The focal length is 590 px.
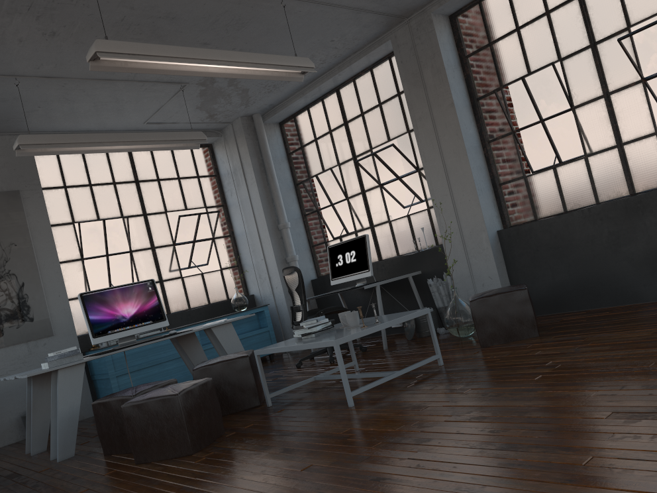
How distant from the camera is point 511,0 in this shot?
5.64 m

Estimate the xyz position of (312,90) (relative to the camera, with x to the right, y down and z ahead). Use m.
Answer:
(-0.19, -1.94, 7.36)

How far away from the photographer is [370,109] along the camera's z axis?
7.11 metres

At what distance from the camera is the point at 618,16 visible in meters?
4.97

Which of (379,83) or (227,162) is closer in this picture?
(379,83)

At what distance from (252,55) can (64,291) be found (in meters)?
3.66

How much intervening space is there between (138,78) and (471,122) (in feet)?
11.1

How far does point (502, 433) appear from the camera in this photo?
2546 millimetres

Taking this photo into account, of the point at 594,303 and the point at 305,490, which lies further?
the point at 594,303

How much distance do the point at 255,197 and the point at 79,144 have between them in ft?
9.51

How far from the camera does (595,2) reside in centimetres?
509

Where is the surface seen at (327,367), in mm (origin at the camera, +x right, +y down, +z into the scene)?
(-10, 1194, 5761)

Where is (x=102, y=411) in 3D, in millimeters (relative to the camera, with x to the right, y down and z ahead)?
(-1607, 1169, 4129)

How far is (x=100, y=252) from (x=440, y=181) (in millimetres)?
4178

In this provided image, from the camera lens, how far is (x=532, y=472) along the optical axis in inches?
80.5

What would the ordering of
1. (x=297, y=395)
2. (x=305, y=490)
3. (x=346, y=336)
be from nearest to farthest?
(x=305, y=490), (x=346, y=336), (x=297, y=395)

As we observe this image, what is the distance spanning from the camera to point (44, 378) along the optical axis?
5.13 meters

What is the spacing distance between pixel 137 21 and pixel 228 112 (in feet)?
9.28

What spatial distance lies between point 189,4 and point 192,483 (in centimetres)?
368

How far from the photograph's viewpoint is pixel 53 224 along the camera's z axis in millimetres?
6946

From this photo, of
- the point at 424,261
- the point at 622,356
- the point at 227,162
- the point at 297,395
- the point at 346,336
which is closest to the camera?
the point at 622,356

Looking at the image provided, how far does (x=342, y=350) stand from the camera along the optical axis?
682cm
